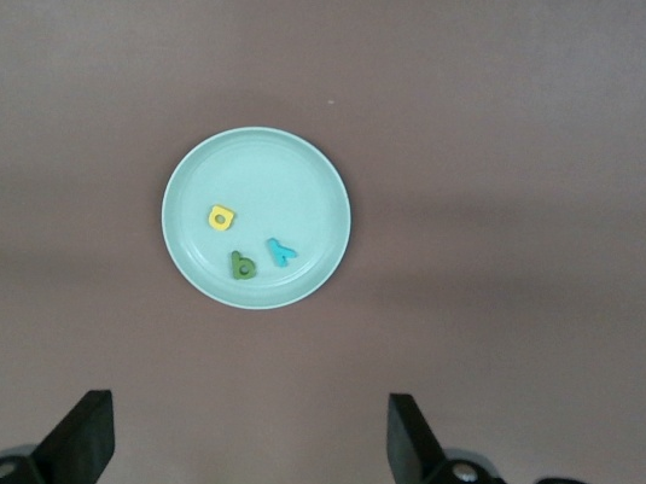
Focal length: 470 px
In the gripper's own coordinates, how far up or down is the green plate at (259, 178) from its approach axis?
Up 7.9 centimeters.

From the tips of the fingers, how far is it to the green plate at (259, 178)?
Roughly 35.6 centimeters.

